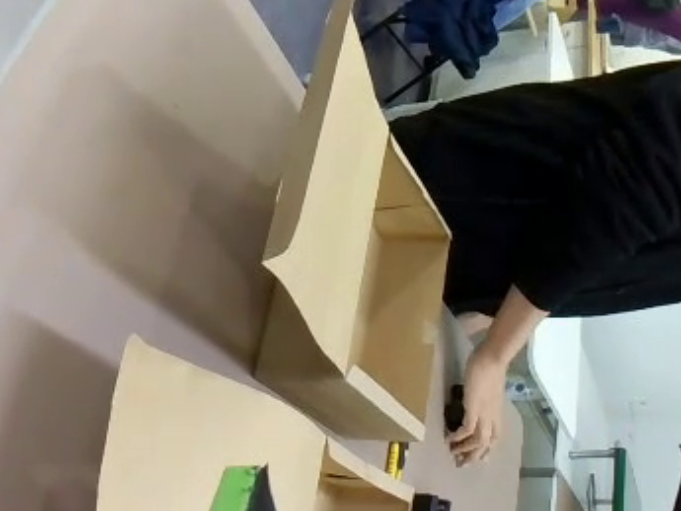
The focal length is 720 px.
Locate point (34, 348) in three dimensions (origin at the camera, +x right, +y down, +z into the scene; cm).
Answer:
(-18.1, 5.2, 39.4)

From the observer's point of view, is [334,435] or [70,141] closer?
[70,141]

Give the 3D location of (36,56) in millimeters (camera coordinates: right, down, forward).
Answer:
(-190, -122, 404)

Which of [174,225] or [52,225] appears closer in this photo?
[52,225]

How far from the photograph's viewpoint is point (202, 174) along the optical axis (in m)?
0.545

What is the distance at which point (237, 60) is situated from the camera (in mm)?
591

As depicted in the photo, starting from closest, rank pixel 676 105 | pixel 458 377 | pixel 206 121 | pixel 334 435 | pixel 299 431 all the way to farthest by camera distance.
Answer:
pixel 299 431 < pixel 206 121 < pixel 334 435 < pixel 676 105 < pixel 458 377

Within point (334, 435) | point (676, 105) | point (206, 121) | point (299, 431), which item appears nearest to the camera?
point (299, 431)

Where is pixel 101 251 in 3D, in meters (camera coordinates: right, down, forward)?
(-0.156, -0.004, 0.450)

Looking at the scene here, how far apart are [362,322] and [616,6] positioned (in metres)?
2.888

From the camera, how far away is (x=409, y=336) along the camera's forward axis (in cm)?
73.8

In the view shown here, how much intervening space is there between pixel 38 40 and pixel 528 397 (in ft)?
4.896

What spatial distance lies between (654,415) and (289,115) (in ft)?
13.184

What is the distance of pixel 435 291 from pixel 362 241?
187mm

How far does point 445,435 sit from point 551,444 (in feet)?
3.947

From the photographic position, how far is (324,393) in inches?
23.36

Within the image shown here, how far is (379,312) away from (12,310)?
17.69 inches

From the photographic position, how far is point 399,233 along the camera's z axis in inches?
31.03

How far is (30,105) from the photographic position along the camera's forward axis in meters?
0.400

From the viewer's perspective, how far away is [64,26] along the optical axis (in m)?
0.423

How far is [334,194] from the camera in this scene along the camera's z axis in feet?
1.632

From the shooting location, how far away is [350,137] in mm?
531

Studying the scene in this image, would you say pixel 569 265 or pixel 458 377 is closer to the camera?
pixel 569 265
